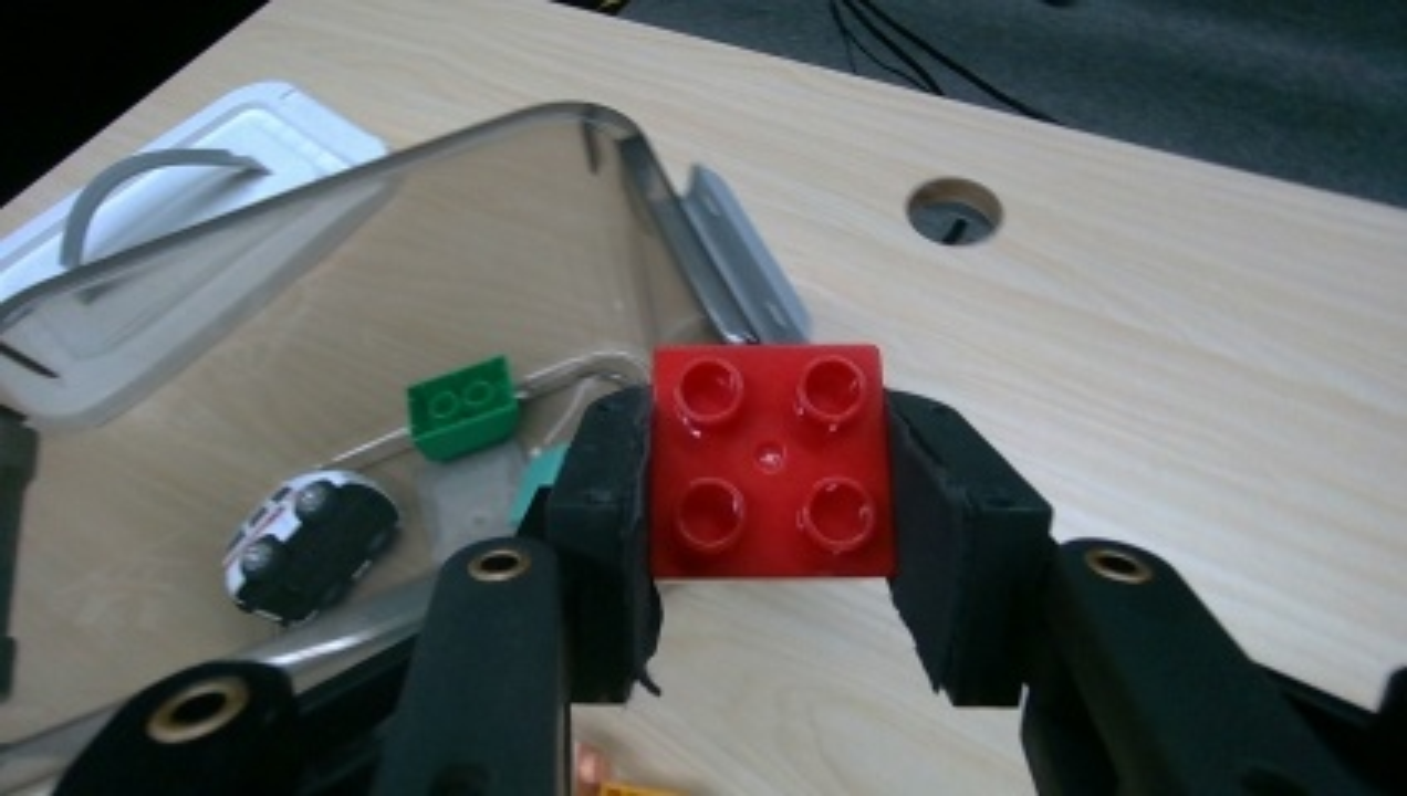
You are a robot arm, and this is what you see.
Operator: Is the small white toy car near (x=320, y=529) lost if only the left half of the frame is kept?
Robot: no
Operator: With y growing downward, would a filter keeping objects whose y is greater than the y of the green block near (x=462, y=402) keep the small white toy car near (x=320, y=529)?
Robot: yes
